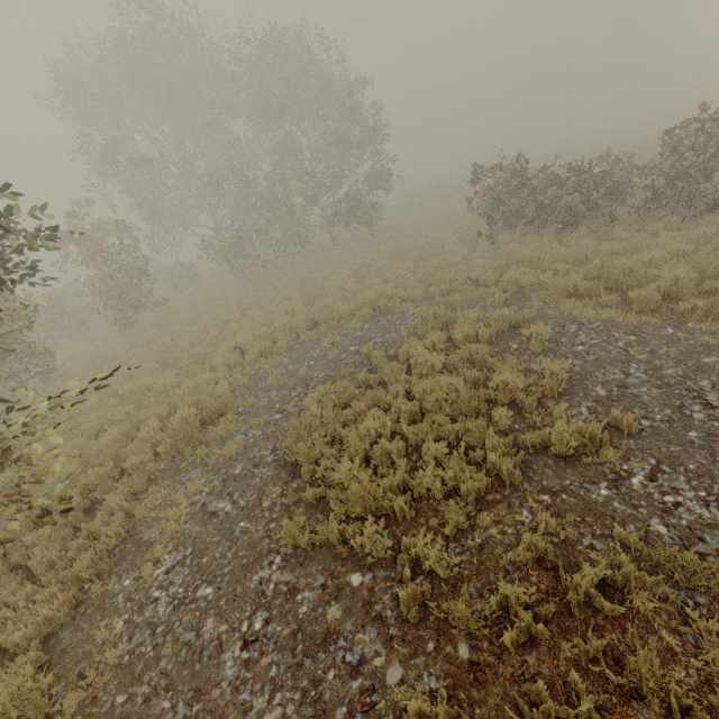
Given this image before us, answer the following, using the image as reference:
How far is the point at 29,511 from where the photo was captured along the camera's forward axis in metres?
7.17

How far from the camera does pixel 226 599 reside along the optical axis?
4.86 m

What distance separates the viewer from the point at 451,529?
480 cm

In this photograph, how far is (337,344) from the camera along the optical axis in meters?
11.5

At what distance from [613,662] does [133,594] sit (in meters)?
6.05

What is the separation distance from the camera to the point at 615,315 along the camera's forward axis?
871 centimetres

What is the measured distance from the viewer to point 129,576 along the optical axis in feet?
18.3

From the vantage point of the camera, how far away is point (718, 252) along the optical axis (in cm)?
921

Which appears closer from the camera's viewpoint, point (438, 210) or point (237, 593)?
point (237, 593)

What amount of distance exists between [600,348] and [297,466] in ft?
22.4

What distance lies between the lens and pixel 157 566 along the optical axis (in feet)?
18.4

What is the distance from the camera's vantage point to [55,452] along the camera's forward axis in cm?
466

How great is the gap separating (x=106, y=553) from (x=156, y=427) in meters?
3.42

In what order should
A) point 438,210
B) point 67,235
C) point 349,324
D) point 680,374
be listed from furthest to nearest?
point 438,210
point 67,235
point 349,324
point 680,374

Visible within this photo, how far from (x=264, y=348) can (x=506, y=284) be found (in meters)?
8.34

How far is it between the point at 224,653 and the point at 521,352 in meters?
7.73

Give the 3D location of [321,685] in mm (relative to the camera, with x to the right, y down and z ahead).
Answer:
(-393, 3408, 3754)

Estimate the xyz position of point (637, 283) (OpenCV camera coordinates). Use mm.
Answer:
(7227, -1971, 9344)

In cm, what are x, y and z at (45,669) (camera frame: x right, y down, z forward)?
(-380, 375, 436)

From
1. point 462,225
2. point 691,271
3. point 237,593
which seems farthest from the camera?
point 462,225

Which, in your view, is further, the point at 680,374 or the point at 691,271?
the point at 691,271

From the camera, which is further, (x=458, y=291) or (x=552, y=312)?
(x=458, y=291)
